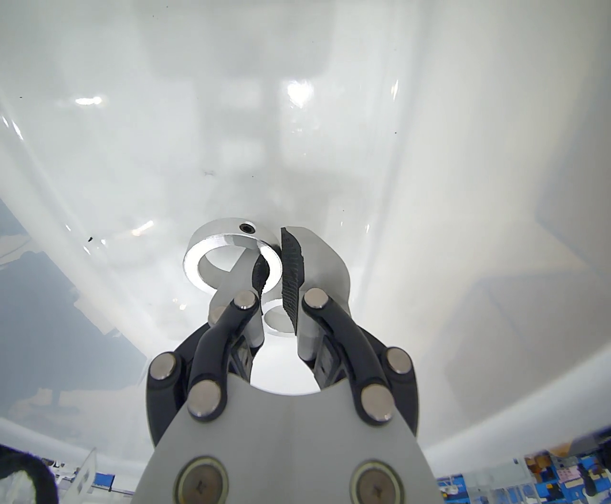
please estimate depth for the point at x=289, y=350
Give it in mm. The point at x=289, y=350 sits 221 mm from the camera.
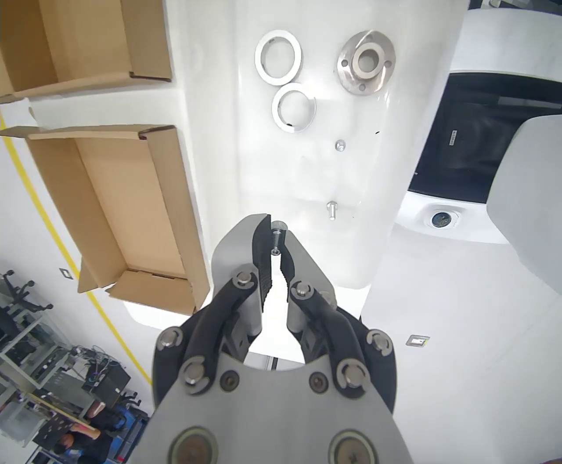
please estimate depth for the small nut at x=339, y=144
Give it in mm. The small nut at x=339, y=144 sits 249 mm from the camera.
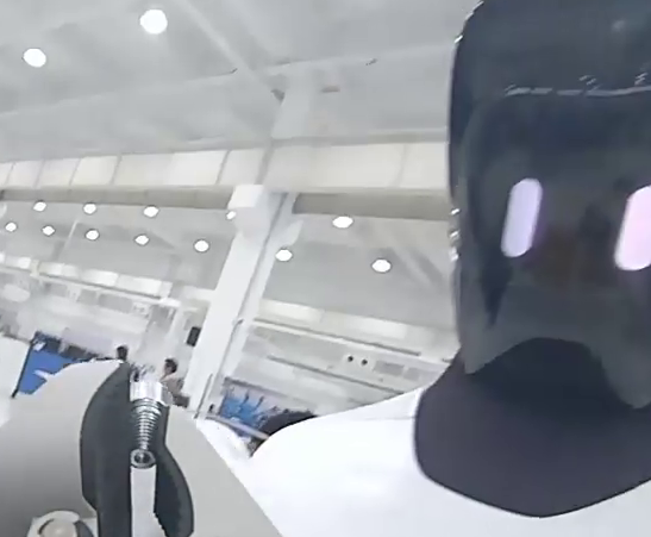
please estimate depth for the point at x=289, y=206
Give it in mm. The point at x=289, y=206 sits 5917 mm from the camera.
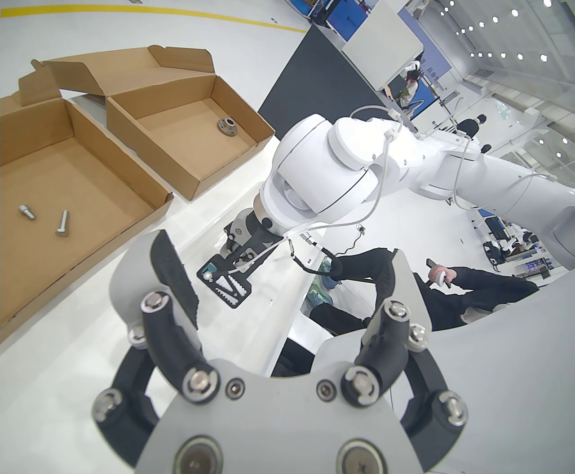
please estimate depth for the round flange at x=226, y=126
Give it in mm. The round flange at x=226, y=126 sits 557 mm from the camera.
